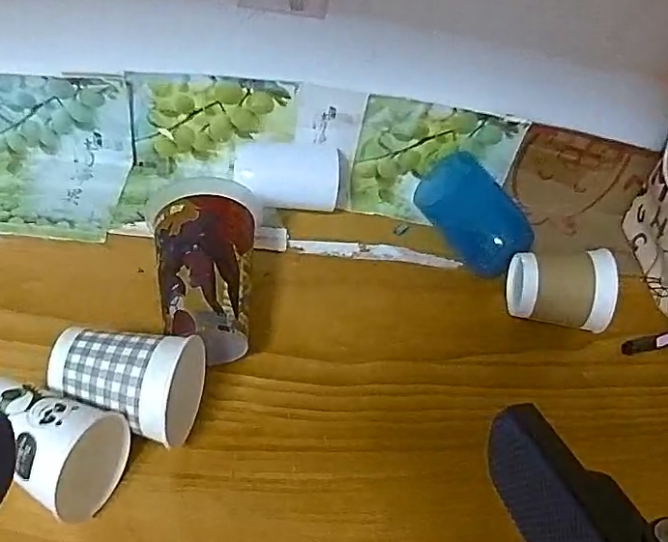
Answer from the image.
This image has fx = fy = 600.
Depth reading at the white panda cup at (62, 452)? [meters]
=> 0.27 meters
I need to know: is the blue cup at (473, 212) nearer the camera than the spot at (137, 376) is? Write 1 for yes and 0 for no.
=> 0
From where this photo was taken, how far away is the colourful printed cup at (204, 273)? [meters]
=> 0.38 meters
Say which is nearer to the lens: the grey checked cup at (130, 382) or the spot at (291, 322).
=> the grey checked cup at (130, 382)
Camera-wise, the spot at (312, 460) or the spot at (462, 335), which is closer?
=> the spot at (312, 460)
Guess how far the brown paper cup at (562, 288) is from the lens. [meters]
=> 0.45 meters
Depth of the spot at (624, 420) from the viewer? [meters]
=> 0.43 meters
If you stretched a string from the grey checked cup at (130, 382) straight to the white panda cup at (62, 452), how long would it be? [meters]
=> 0.06 meters
